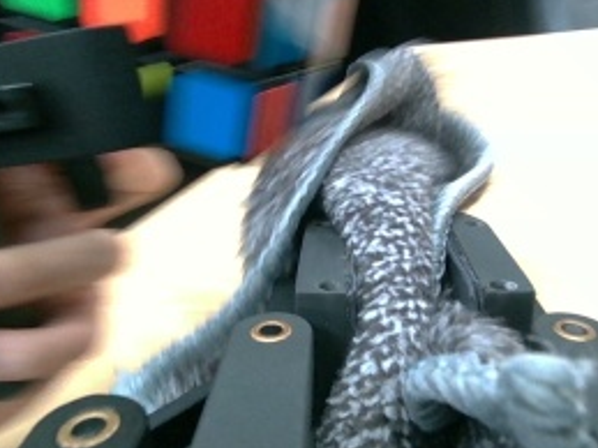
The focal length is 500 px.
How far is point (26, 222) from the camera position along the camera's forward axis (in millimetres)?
176

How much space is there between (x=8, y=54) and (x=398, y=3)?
1.464 metres

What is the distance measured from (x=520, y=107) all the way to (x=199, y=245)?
0.284m

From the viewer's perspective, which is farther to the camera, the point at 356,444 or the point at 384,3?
the point at 384,3

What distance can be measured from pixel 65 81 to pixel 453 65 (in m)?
0.510

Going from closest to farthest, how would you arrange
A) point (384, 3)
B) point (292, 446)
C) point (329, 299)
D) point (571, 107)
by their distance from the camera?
point (292, 446), point (329, 299), point (571, 107), point (384, 3)

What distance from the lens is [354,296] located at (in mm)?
82

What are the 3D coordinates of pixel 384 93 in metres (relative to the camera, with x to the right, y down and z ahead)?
(0.019, -0.028, 0.106)

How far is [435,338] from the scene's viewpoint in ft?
0.248

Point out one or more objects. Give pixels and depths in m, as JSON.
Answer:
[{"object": "cloth", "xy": [389, 257], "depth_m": 0.083}, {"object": "cube", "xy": [213, 49], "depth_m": 0.099}]

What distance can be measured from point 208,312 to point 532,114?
28.6 centimetres

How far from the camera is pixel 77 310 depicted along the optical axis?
0.186 meters

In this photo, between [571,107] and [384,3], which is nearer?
[571,107]

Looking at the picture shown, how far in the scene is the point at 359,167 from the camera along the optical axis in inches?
3.86

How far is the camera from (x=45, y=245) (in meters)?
0.169

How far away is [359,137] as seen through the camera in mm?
108

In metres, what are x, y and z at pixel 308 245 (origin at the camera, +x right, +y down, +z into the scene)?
(0.002, 0.004, 0.092)

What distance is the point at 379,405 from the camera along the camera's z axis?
0.229 feet
